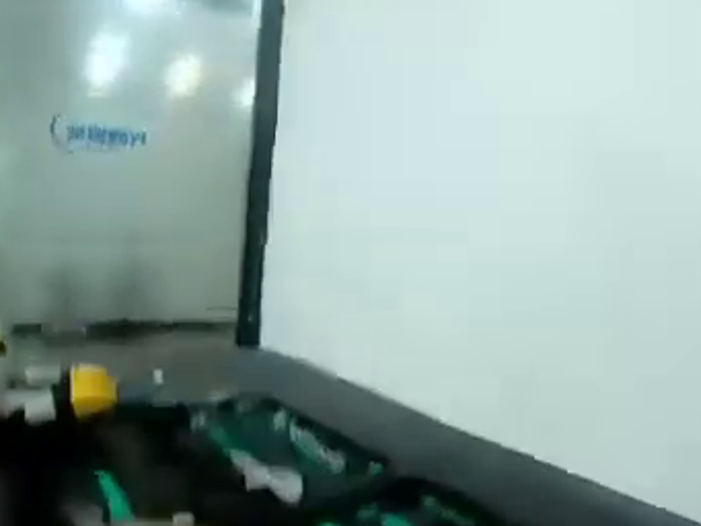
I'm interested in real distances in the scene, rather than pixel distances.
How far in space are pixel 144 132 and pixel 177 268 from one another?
0.362 meters

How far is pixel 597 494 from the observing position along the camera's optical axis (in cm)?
42.3

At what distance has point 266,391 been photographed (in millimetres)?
710

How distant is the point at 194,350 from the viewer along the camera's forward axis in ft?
3.207

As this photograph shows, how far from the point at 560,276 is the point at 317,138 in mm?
653

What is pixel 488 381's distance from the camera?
0.649 meters

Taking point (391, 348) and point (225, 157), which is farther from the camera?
point (225, 157)

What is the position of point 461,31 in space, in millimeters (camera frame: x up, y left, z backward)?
(424, -217, -699)

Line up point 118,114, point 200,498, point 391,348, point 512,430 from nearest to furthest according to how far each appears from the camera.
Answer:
point 200,498, point 512,430, point 391,348, point 118,114

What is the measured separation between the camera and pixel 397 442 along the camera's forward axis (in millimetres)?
529

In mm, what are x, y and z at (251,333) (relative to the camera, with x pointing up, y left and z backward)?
(-194, 270, -1163)

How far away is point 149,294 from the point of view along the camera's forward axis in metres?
1.004

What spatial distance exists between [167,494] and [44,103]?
3.104ft

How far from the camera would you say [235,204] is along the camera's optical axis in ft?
3.729

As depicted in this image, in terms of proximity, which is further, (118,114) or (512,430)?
(118,114)

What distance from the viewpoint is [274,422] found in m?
0.510

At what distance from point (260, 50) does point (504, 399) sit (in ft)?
3.541

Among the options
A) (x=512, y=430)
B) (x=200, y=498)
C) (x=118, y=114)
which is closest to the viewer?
(x=200, y=498)

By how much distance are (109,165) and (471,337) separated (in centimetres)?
87.2

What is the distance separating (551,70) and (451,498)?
60.0 centimetres

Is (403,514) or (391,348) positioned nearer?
(403,514)

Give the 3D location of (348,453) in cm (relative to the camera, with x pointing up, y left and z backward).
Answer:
(-20.7, -0.3, -44.8)

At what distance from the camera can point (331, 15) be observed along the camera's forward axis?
986 mm
